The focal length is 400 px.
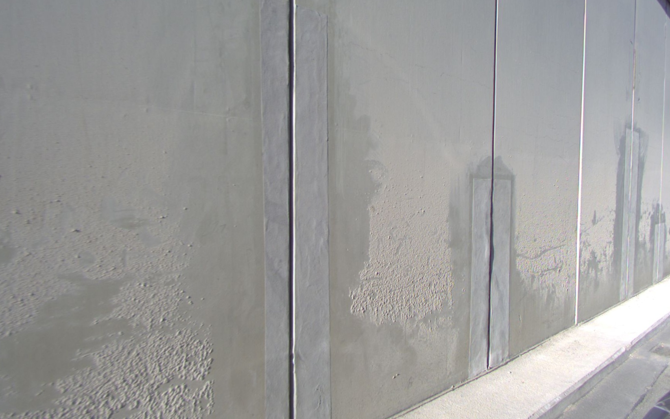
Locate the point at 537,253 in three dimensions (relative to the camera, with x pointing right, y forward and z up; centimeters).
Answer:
(199, 393, -41)

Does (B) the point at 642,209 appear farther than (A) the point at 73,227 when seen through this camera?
Yes

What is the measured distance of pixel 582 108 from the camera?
14.9 feet

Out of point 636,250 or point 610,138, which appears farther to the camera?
point 636,250

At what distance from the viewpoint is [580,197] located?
15.1ft

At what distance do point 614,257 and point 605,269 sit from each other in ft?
1.22

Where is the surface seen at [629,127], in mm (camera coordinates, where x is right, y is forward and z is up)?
(4203, 5672, 1122)

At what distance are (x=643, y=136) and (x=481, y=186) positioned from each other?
185 inches

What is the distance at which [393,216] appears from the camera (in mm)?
2585

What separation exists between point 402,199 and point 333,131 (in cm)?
72

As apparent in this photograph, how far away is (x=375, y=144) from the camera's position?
246 cm

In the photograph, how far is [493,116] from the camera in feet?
10.8

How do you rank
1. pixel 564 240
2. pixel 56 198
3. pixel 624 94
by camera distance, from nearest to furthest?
pixel 56 198
pixel 564 240
pixel 624 94

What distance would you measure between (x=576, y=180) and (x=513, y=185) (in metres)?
1.50

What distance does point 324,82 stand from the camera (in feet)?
6.96

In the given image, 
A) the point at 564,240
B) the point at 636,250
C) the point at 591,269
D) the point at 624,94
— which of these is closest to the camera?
the point at 564,240

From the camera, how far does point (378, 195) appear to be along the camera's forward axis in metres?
2.48

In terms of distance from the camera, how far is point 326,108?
2175 millimetres

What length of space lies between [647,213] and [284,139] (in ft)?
23.0

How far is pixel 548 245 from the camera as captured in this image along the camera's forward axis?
13.5ft

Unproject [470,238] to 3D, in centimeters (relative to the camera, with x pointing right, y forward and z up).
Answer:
(107, 317, -21)

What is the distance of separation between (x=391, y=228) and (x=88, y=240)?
1645 mm

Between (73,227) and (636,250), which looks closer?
(73,227)
